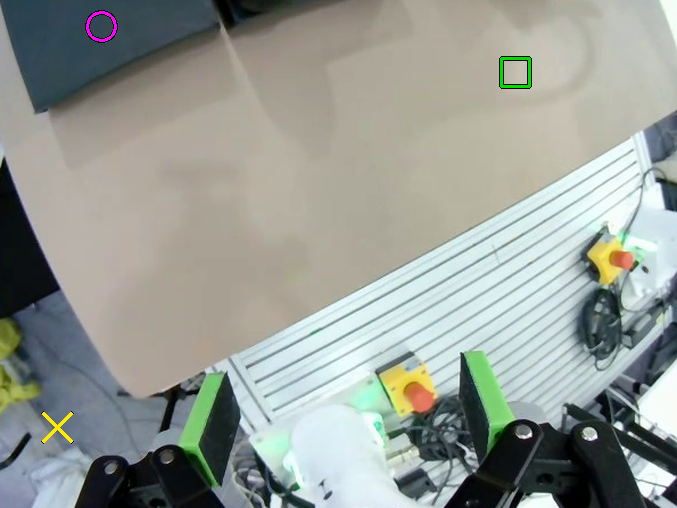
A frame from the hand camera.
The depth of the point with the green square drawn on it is 20.1 in.
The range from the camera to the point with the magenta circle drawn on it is 12.4 in.
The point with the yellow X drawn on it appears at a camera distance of 49.8 in.
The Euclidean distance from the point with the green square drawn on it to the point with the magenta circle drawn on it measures 20.6 in.
